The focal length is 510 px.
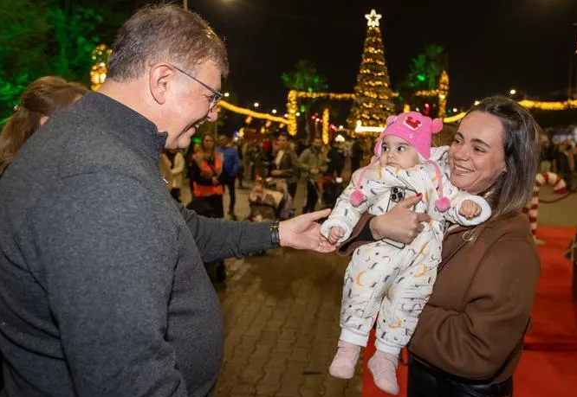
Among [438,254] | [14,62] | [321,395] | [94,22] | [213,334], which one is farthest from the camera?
[94,22]

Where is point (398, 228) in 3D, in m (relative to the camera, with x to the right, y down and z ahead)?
(0.53, 0.15, 2.46)

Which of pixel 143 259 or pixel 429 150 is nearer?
pixel 143 259

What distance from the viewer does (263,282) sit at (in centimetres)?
796

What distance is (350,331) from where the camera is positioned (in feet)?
8.86

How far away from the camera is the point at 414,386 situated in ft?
9.03

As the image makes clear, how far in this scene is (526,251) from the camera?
91.4 inches

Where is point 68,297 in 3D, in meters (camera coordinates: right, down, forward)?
(-0.59, 0.26, 1.37)

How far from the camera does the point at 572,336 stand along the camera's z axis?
568 cm

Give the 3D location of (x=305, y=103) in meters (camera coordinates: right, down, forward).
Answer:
(2.05, -11.56, 61.99)

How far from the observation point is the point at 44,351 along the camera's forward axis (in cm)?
160

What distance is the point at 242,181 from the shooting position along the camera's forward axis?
2426 centimetres

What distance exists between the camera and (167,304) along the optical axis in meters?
1.53

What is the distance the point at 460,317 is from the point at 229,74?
1.52 meters

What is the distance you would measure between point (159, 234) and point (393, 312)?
1.49 m

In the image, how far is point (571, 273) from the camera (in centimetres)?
824

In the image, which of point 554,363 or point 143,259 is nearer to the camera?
point 143,259

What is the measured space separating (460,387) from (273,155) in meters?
17.6

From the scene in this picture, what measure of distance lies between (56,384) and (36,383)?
7 cm

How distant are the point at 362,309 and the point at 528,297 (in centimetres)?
79

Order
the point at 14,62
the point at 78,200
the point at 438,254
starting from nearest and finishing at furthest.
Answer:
the point at 78,200 < the point at 438,254 < the point at 14,62

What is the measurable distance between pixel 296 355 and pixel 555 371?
2468mm

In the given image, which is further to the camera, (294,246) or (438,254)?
(294,246)
